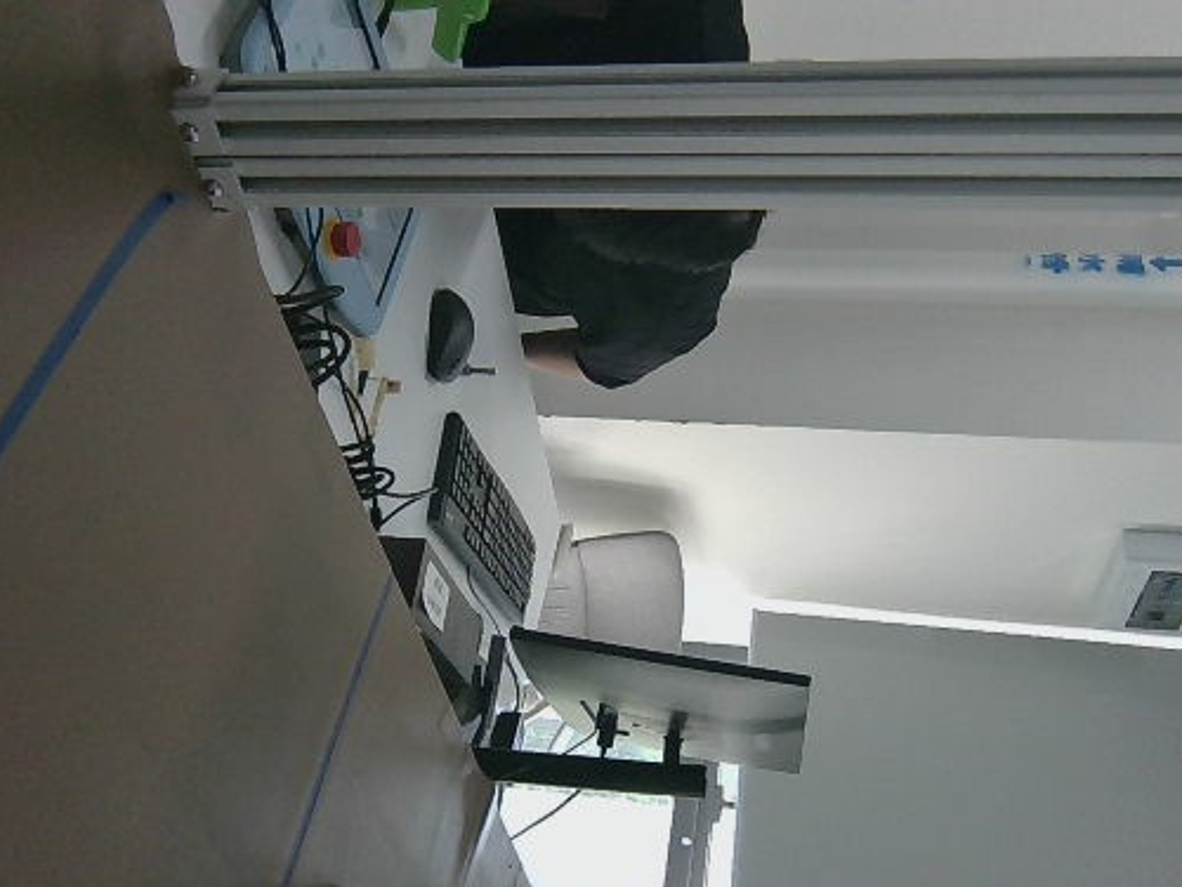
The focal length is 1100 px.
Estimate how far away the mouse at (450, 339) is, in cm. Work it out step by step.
Actual size ≈ 10.1 cm
Opposite edges: (450, 291), (450, 380)
Size in the image = 380 - 291 = 89 px
Depth = focal length * actual size / size in the image = 1100 * 10.1 / 89 = 124.8 cm
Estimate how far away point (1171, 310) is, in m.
2.383
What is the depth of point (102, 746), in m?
0.550
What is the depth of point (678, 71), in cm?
51.2
